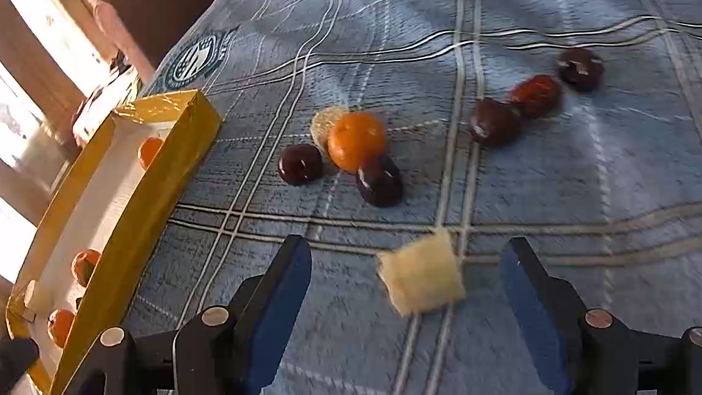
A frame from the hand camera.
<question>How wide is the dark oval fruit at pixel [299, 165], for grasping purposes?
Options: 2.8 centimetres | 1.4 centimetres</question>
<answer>2.8 centimetres</answer>
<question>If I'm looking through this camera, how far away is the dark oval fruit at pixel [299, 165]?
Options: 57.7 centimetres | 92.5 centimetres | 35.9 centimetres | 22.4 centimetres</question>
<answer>22.4 centimetres</answer>
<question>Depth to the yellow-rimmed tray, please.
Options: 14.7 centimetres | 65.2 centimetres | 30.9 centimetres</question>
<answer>30.9 centimetres</answer>
